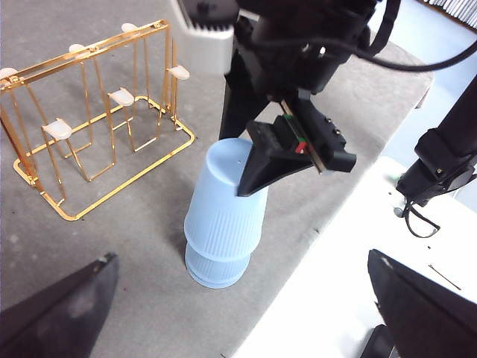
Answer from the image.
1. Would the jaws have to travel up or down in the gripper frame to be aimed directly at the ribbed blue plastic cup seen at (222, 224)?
It's down.
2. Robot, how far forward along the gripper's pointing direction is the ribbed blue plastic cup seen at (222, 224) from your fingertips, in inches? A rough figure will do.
Looks like 7 inches.
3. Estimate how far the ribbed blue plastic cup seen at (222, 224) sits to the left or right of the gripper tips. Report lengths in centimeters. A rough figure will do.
From here, 2 centimeters left.
